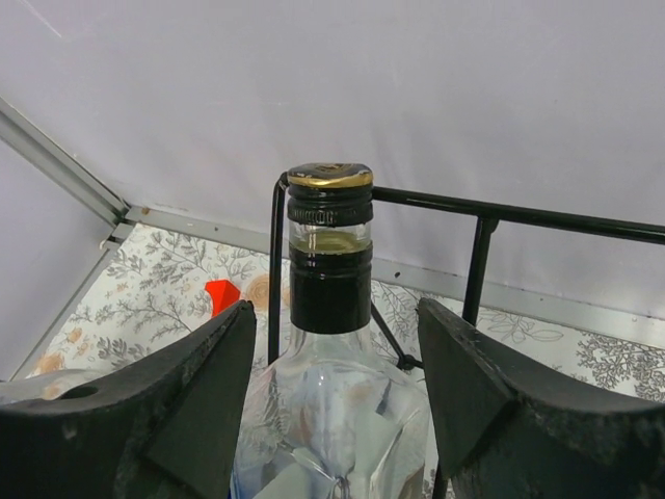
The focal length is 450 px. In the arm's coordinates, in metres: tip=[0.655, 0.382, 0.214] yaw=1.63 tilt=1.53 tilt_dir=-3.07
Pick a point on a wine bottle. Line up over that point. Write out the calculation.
Wine bottle: at (329, 239)
Where the gripper would land: (342, 320)
Error right in the picture ≈ 0.004 m
Error up in the picture ≈ 0.017 m
Picture right, in the arm's axes = (cos(yaw), sin(yaw)) = (cos(1.63), sin(1.63)) = (-0.059, 0.998)
Picture up, in the arm's axes = (-sin(yaw), cos(yaw)) = (-0.998, -0.059)
Move = error right × picture right + error up × picture up = 0.004 × (-0.059, 0.998) + 0.017 × (-0.998, -0.059) = (-0.017, 0.003) m
Goal = tip + move = (0.655, 0.382) + (-0.017, 0.003) = (0.638, 0.385) m
Length of the move = √((-0.017)² + 0.003²) = 0.017 m
Already lined up (within 0.02 m)? 0.017 < 0.02, so yes
